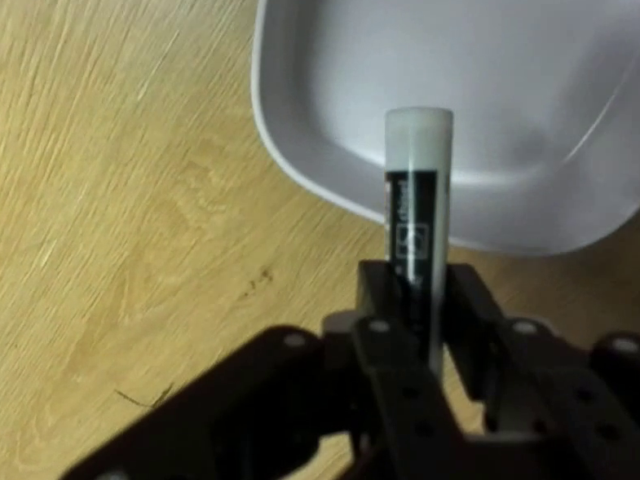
Camera distance of the surface at (x=575, y=99)?
=> 29.1 centimetres
What's the additional depth of the marker at (x=418, y=165) compared with the surface at (x=448, y=430)?
=> 7.0 centimetres
the depth at the surface at (x=271, y=177)?
=> 32.0 centimetres
depth from camera for the bowl at (x=505, y=59)
=> 28.7 centimetres
I need to know which of the surface at (x=254, y=12) and the surface at (x=214, y=217) is farther from the camera.
=> the surface at (x=214, y=217)
From the camera, how far is the surface at (x=484, y=463)?
=> 8.8 centimetres
